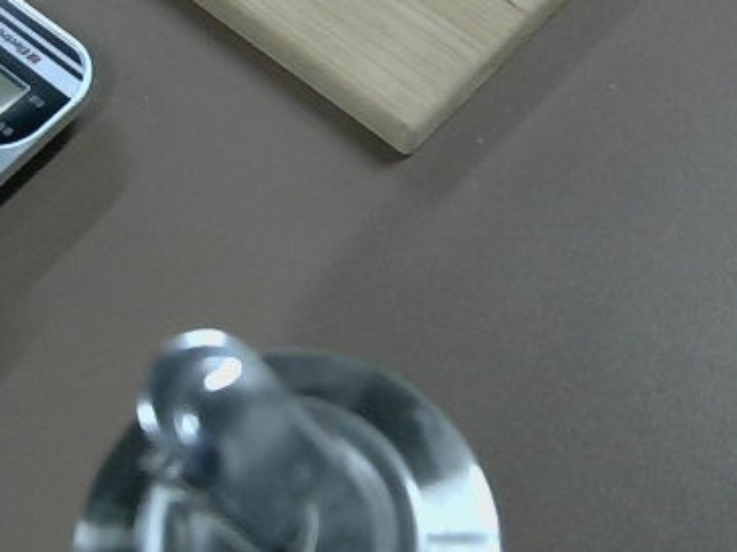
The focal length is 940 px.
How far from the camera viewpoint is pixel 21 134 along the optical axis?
0.998ft

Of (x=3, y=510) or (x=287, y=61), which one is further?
(x=287, y=61)

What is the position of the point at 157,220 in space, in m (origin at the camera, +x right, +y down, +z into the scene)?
(-0.072, -0.019, 0.316)

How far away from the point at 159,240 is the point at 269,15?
0.295 feet

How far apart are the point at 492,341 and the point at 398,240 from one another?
0.151ft

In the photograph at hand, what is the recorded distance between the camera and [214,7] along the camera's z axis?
34.5 cm

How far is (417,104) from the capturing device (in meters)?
0.315

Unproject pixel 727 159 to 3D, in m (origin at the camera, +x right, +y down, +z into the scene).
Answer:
(0.122, -0.040, 0.326)

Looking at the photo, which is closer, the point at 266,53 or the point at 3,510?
the point at 3,510

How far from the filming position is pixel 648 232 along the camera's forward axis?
315 mm

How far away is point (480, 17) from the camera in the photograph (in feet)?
1.081

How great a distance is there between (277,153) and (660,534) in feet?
0.566

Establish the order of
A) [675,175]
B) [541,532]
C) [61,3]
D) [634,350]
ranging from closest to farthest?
[541,532] → [634,350] → [675,175] → [61,3]

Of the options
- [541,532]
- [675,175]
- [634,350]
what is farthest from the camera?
[675,175]

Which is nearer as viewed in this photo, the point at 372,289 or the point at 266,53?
the point at 372,289

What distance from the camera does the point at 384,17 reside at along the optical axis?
33.0 cm

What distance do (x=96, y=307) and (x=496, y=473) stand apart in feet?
0.451

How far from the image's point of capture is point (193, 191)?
32.1 centimetres

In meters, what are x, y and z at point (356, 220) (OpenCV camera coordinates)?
(-0.004, -0.019, 0.316)

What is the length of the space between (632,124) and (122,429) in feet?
0.656

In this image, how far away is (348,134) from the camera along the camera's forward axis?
33.0 cm

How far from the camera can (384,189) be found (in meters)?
0.321

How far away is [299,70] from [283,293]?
8.5 cm
